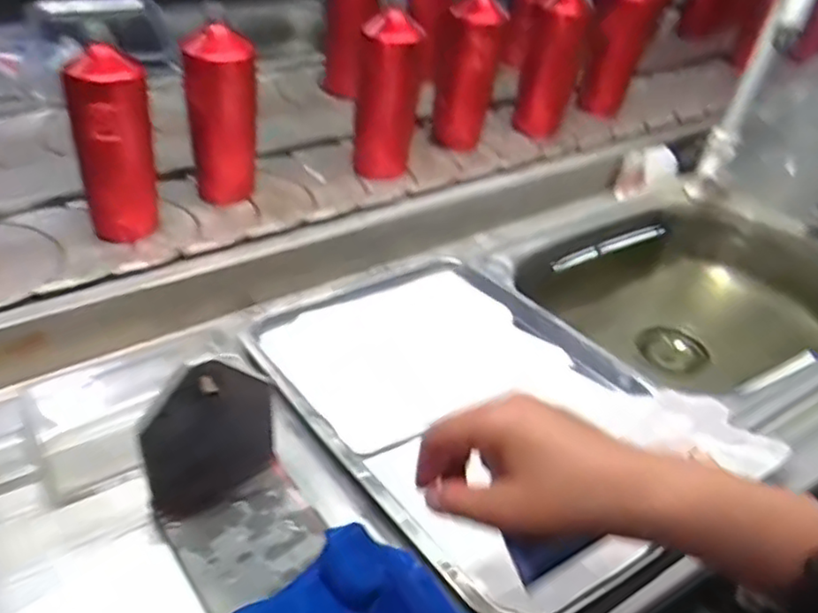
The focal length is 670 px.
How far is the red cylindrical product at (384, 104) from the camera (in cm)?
81.4
